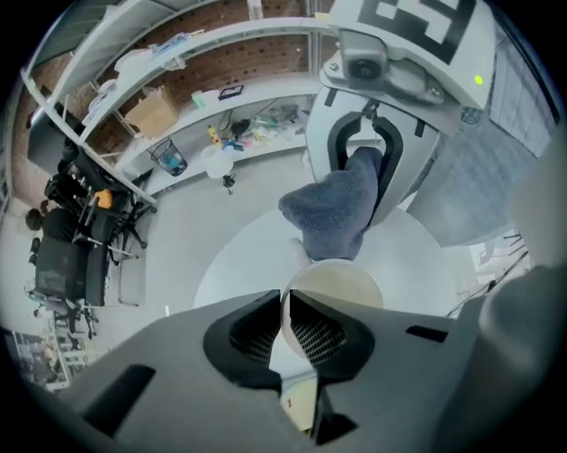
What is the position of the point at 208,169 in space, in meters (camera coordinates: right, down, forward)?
(-0.547, -0.407, 0.868)

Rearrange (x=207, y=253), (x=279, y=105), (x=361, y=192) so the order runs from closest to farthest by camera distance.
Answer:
(x=361, y=192) < (x=207, y=253) < (x=279, y=105)

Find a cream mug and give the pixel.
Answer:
(341, 287)

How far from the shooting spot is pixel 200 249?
35.58 inches

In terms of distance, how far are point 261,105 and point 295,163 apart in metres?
0.719

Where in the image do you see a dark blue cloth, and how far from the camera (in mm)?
(335, 210), 76 mm

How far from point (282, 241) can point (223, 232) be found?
2.868ft

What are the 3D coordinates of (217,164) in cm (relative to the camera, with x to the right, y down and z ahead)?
(-47.2, -43.7, 85.9)

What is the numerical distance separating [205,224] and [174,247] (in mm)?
332

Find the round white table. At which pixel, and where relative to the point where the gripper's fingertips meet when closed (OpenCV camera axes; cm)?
[238, 264], offset (-7.2, 0.4, 7.2)

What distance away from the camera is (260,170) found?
114.6 centimetres

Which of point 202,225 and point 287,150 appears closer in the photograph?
point 202,225

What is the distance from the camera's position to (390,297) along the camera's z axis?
14.4cm

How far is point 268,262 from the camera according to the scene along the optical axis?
0.595 ft

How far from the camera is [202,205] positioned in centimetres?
105.3

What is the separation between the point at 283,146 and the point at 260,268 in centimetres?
106.1

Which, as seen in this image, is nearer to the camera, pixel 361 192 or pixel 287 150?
pixel 361 192

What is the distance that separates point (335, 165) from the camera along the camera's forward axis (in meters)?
0.101

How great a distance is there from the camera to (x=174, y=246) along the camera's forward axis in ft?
3.033

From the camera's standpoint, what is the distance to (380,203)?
3.69 inches
